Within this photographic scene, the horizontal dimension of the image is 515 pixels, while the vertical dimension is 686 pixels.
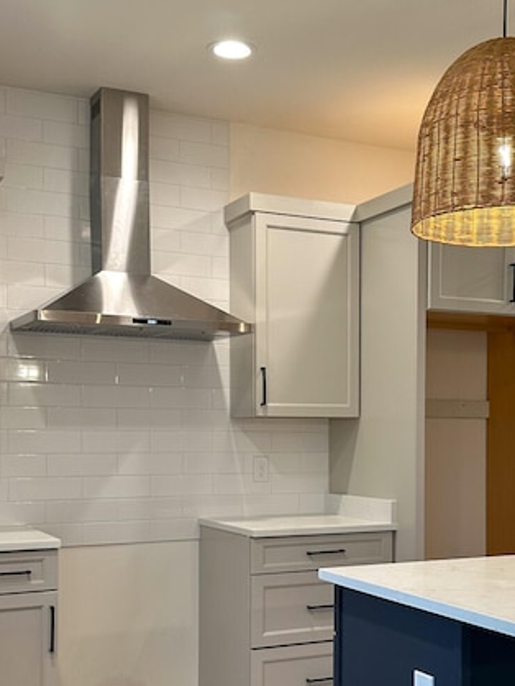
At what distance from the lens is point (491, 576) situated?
2682 mm

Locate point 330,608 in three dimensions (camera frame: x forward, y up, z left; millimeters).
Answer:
(4254, -1137, -311)

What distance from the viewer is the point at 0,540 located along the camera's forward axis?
12.5 ft

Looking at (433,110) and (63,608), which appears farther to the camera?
(63,608)

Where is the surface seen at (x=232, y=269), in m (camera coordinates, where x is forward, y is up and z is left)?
(4.84, 0.33, 0.11)

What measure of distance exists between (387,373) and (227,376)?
31.4 inches

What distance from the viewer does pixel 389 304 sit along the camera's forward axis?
14.8ft

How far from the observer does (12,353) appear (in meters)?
4.43

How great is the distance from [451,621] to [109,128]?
9.58 ft

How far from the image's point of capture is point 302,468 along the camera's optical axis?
4.96 metres

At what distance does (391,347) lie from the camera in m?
4.47

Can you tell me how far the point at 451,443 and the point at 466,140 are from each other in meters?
3.16

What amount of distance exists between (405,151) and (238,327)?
5.36 ft

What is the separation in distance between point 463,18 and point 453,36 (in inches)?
6.2

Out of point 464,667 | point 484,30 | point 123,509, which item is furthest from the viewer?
point 123,509

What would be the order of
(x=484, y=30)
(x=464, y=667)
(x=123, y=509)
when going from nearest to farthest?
1. (x=464, y=667)
2. (x=484, y=30)
3. (x=123, y=509)

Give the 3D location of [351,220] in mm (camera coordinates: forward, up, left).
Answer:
(4789, 558, -441)

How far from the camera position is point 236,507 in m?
4.81

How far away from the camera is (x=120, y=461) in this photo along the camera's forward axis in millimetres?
4593

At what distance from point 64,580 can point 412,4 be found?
8.94 feet

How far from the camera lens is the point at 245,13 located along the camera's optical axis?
3.77m

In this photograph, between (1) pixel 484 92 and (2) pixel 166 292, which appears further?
(2) pixel 166 292

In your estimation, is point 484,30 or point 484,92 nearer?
point 484,92
